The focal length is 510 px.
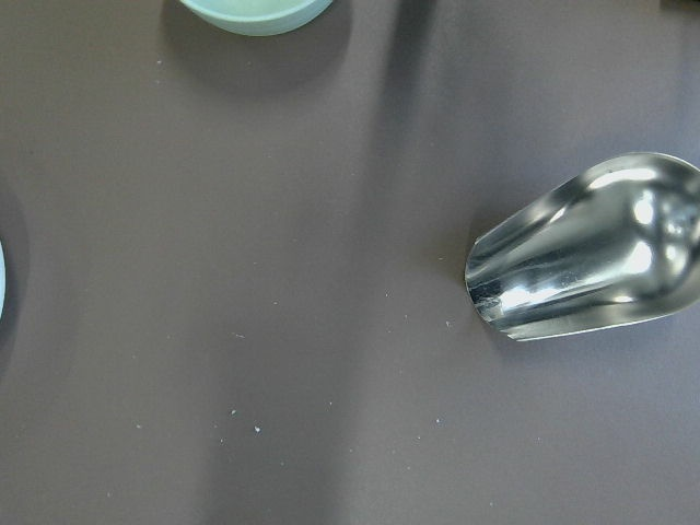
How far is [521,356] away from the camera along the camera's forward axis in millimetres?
331

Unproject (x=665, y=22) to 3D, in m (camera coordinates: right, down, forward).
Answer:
(0.214, -0.163, 0.343)

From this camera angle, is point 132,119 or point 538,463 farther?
point 132,119

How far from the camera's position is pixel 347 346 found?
33.7cm

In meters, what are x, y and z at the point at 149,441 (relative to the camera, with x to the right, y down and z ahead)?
(-0.135, 0.121, 0.338)

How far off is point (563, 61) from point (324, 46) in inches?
6.49

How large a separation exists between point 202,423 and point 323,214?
16.1 cm

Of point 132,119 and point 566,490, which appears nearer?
point 566,490

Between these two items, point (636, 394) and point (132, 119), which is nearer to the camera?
point (636, 394)

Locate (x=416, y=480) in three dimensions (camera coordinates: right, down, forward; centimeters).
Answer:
(4.2, 14.3, 32.8)

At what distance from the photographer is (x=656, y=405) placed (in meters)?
0.324

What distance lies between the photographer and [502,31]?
0.349 meters

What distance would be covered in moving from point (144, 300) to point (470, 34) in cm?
28.9

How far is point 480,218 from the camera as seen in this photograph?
0.339 meters

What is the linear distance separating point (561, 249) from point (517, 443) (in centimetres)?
12.8

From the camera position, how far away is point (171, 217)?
34.9 centimetres

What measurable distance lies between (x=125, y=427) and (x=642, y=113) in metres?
0.407

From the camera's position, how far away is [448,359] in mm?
333

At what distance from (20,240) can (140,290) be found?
9.4cm

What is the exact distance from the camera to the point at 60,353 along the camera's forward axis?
13.58 inches

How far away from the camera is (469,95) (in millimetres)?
346
